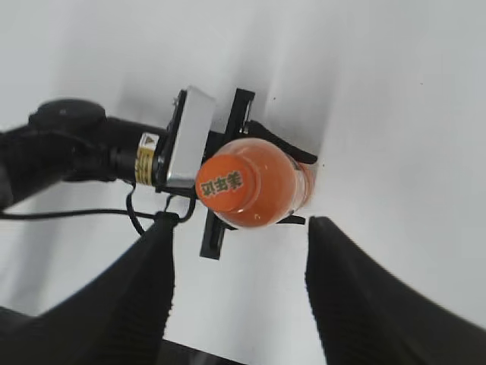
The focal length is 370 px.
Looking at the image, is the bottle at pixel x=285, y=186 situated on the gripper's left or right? Right.
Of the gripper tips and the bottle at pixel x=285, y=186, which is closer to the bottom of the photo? The gripper tips.
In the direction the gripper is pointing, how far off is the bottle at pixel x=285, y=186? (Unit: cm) Roughly 9.7 cm.
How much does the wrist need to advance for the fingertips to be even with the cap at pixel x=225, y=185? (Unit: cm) Roughly 6.9 cm.
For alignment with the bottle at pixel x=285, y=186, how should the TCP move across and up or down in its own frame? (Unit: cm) Right 2.7 cm and down 2.7 cm.
